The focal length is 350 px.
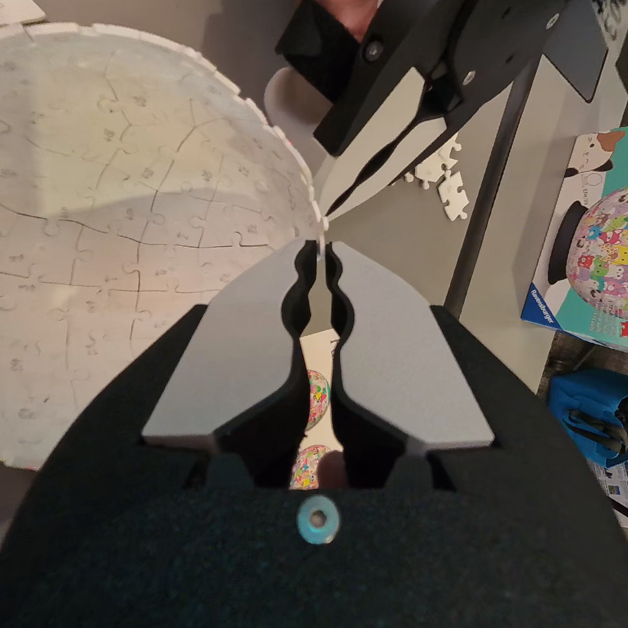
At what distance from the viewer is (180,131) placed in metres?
0.125

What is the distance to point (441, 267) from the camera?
28.4cm

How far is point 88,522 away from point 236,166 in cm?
12.0

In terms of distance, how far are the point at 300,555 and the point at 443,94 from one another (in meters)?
0.169

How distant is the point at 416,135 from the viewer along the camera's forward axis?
0.496 feet

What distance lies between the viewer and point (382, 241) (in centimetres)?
25.2

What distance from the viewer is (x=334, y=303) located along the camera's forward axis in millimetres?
102

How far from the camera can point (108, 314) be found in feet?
0.538

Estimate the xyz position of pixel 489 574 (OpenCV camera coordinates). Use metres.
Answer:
(0.022, 0.032, 0.048)

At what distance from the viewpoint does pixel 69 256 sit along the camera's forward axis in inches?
5.84

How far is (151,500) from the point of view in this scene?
5.8 cm

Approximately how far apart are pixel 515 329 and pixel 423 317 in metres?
0.312

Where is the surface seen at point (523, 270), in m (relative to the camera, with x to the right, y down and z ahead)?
(0.204, -0.045, 0.335)

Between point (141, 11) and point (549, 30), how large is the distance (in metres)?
0.182

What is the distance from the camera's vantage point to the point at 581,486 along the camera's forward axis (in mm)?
60

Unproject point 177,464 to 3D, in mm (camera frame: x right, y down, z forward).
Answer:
(-22, 24, 63)

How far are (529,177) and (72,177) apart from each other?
0.348 m

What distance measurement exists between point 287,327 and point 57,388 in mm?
100
